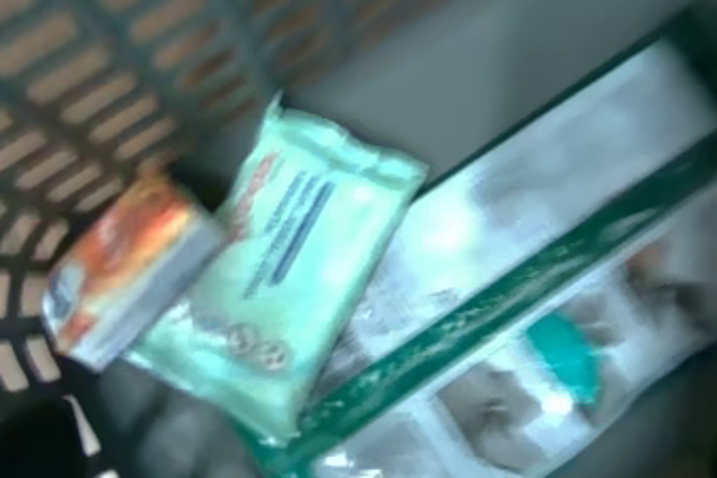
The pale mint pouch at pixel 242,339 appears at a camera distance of 290 mm.
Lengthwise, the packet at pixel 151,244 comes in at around 74 mm.
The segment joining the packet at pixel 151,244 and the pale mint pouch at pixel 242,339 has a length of 56 mm.
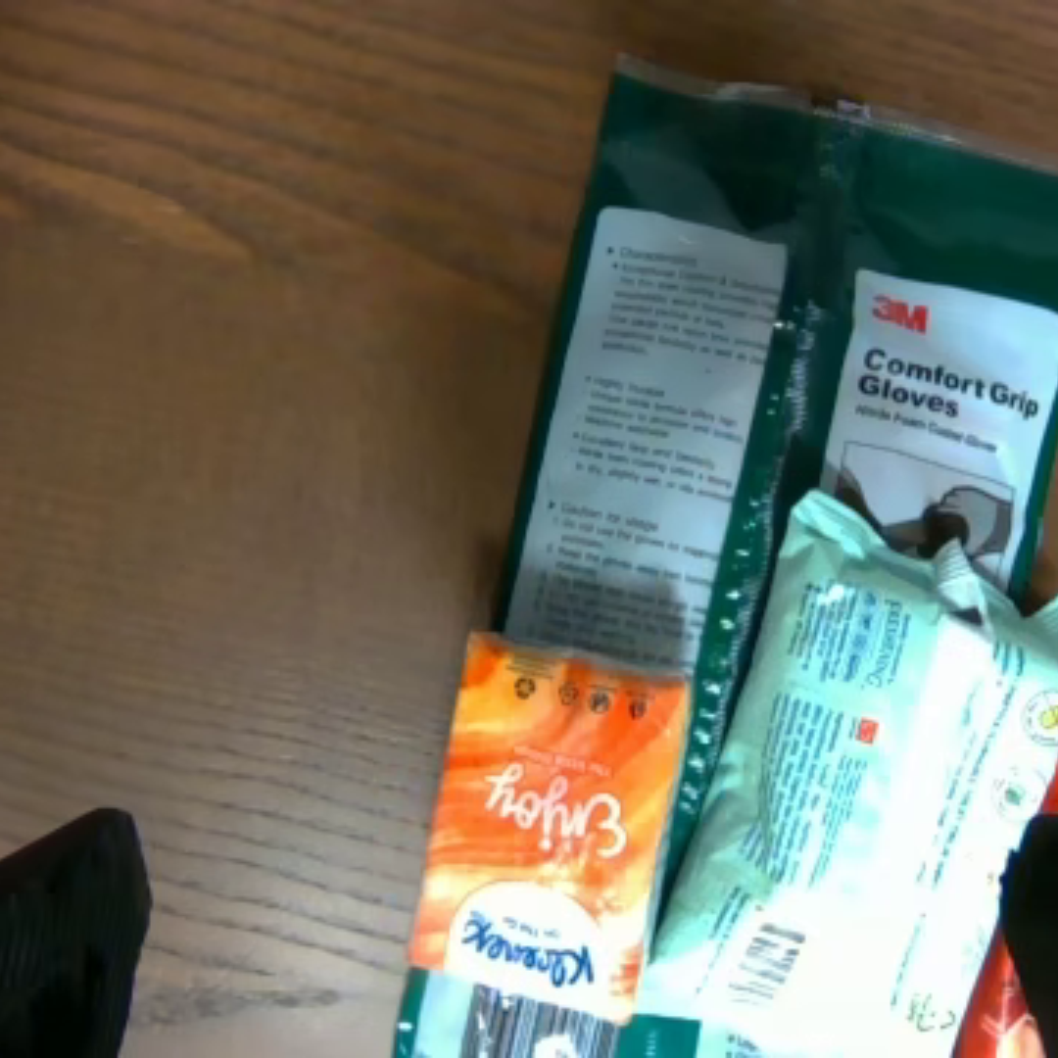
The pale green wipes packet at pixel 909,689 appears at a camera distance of 215 mm.
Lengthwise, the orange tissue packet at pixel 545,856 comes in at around 74 mm.
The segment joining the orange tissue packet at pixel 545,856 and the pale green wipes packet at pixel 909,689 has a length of 89 mm.
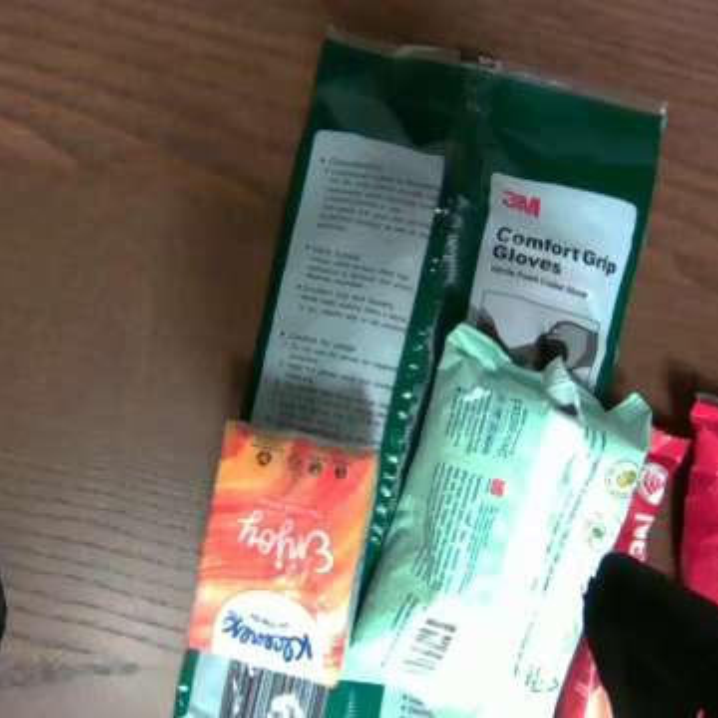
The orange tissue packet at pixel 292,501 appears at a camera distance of 204 mm.
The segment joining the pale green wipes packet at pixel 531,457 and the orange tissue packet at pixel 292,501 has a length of 80 mm.
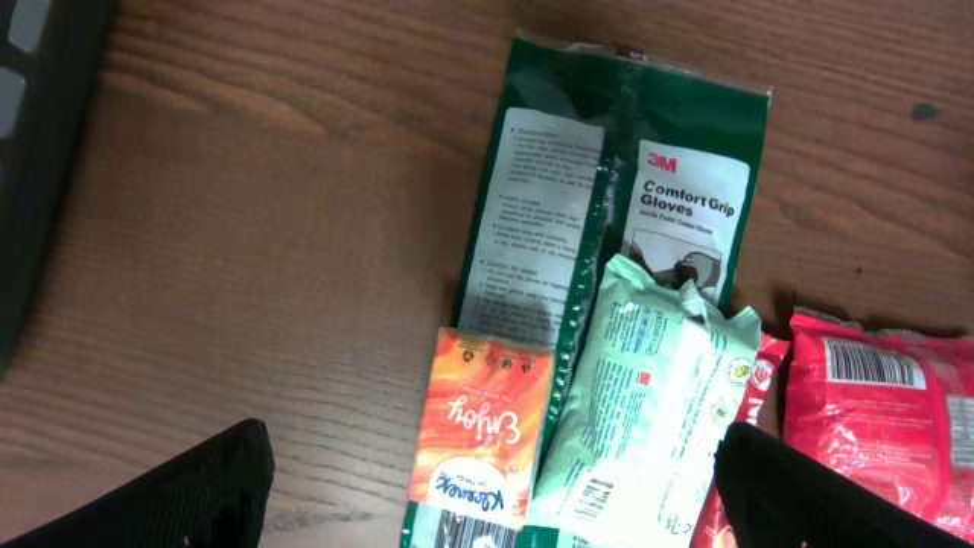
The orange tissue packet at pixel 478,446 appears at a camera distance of 203 mm.
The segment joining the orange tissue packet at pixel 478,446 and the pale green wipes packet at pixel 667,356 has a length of 90 mm.
